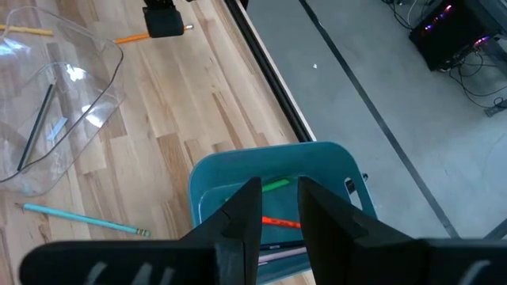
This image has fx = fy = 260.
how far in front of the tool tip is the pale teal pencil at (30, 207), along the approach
Roughly 21.3 cm
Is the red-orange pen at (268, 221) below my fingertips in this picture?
Yes
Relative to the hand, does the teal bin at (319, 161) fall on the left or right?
Right
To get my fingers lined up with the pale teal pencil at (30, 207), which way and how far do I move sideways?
Left 33.8 cm
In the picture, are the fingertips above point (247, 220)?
Yes
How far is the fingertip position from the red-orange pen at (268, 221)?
Roughly 37.6 cm
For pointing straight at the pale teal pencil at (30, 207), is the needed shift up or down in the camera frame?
Down
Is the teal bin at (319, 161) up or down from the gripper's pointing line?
Down
